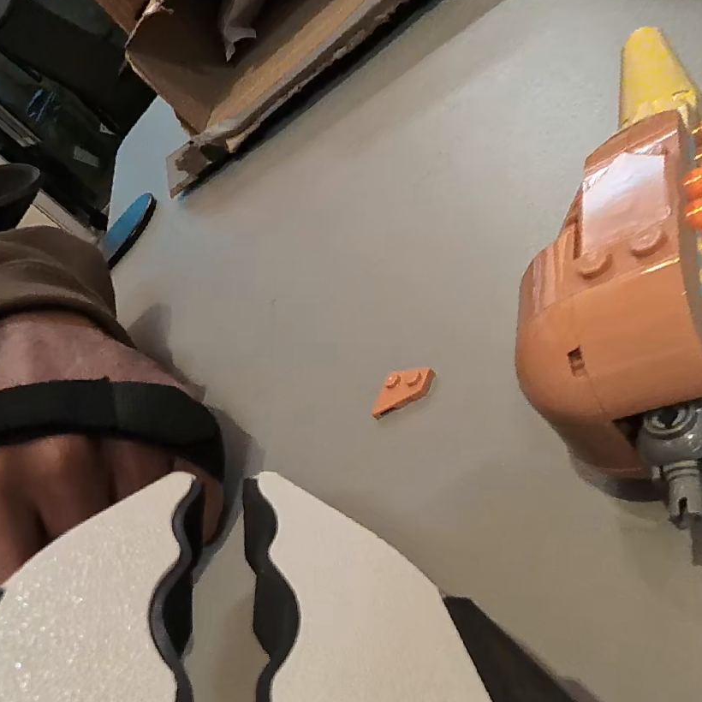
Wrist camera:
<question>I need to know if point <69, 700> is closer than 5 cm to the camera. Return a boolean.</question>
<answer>false</answer>
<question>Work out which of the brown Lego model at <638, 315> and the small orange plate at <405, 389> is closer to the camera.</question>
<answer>the brown Lego model</answer>
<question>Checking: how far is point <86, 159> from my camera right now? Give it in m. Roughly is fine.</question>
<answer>4.78 m</answer>
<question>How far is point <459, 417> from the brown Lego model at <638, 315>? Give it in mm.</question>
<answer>82 mm</answer>
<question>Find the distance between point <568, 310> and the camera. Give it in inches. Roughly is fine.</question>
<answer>5 in</answer>
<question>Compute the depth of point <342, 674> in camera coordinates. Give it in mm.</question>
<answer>77 mm</answer>
